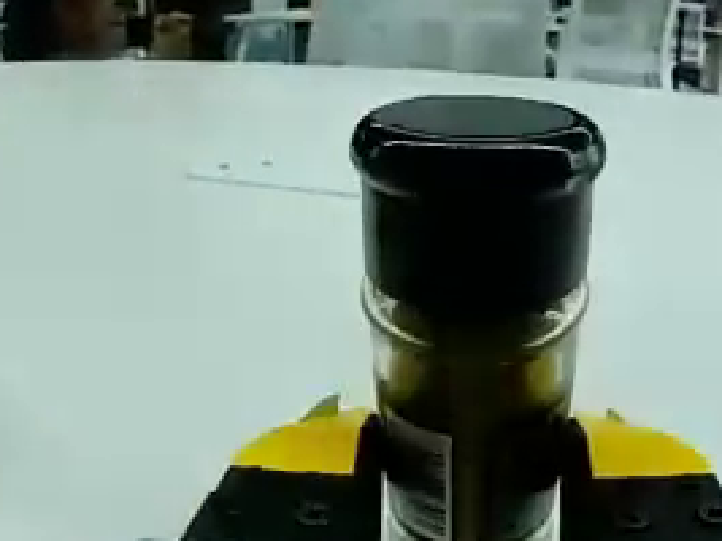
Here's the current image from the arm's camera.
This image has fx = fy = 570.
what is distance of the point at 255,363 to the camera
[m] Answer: 0.223
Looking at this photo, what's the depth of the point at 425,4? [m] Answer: 0.950
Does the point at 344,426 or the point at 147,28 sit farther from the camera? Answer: point at 147,28
